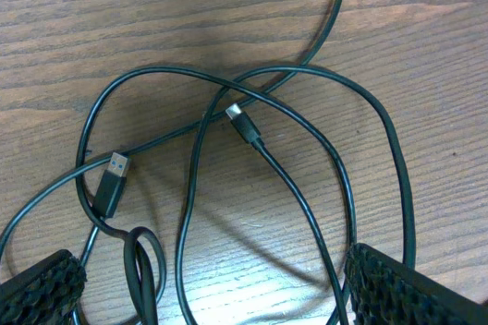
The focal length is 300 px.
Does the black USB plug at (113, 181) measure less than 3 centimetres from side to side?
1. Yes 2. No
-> 1
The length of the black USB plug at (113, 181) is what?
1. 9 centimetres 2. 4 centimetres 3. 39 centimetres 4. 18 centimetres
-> 2
